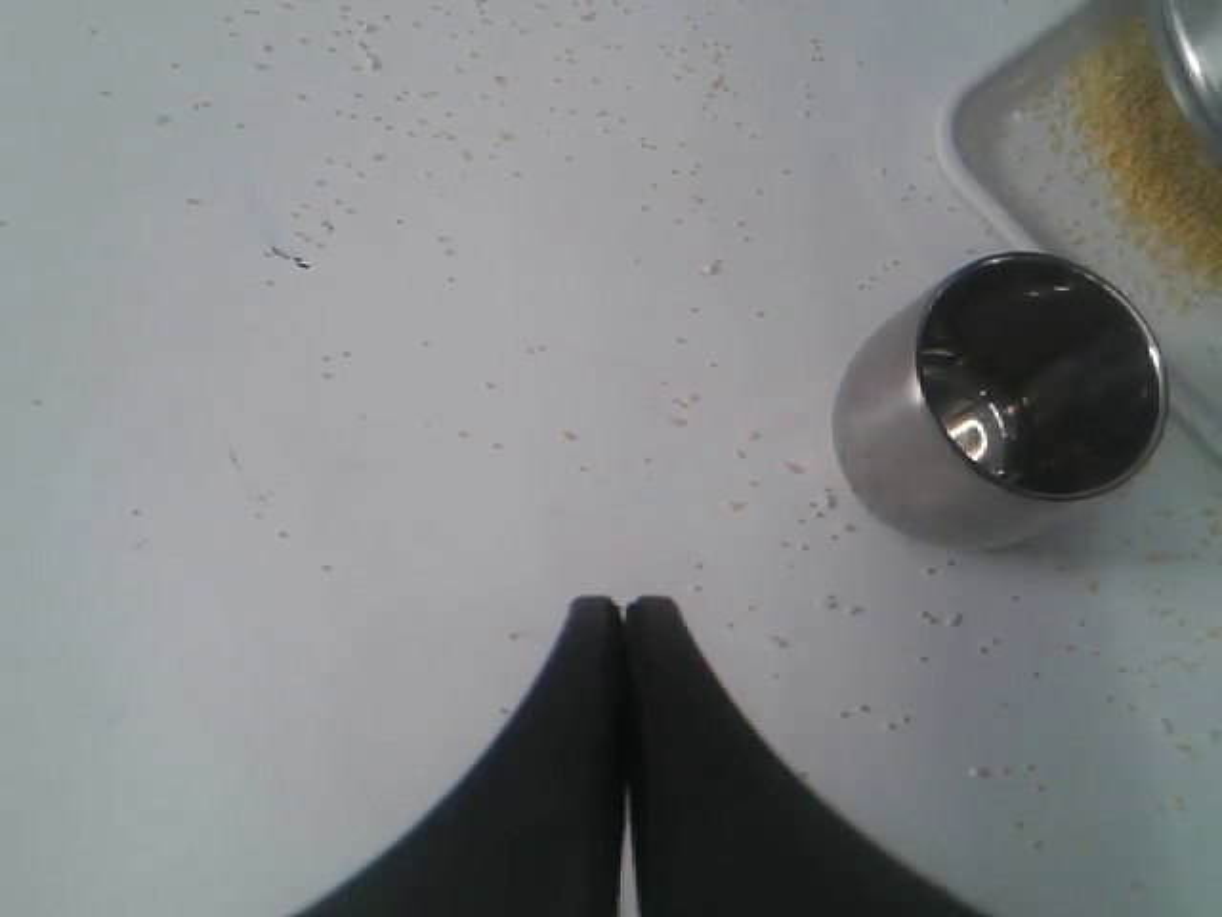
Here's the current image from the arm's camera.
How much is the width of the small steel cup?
approximately 0.093 m
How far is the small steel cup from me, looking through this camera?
approximately 0.307 m
